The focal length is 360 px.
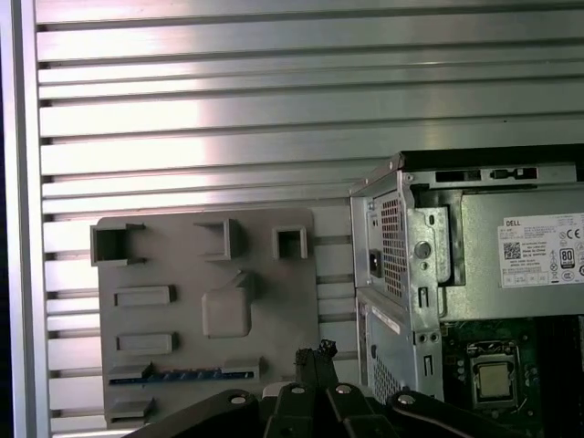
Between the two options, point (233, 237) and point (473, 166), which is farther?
point (233, 237)

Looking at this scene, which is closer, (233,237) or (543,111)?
(233,237)

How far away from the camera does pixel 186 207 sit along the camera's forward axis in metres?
0.372

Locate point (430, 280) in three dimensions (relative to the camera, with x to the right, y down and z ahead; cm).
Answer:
(7.8, 3.2, 20.3)

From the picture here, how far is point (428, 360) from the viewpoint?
201 millimetres

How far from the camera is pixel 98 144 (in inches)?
14.68

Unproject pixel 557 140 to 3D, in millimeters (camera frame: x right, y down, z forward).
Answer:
(286, -89, 382)

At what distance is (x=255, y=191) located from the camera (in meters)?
0.374

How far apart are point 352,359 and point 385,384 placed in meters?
0.109

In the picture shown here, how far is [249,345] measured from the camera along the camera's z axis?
14.24 inches

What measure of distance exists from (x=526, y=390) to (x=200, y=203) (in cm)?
37.5

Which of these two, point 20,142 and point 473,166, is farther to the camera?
point 20,142

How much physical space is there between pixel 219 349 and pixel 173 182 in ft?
0.580

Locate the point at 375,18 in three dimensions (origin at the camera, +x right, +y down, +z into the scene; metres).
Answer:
(0.090, -0.218, 0.380)

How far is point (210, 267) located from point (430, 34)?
337 mm

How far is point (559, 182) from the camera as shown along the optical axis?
0.210 metres

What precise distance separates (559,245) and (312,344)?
23.1cm

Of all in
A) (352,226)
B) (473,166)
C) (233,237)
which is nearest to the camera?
(473,166)

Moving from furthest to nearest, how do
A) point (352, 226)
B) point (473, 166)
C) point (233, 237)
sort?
point (352, 226) → point (233, 237) → point (473, 166)

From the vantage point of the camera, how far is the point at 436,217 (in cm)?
20.4

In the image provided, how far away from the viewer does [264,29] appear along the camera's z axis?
0.377m

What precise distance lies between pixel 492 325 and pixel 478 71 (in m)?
0.265

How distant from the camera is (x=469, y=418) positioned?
9.7cm
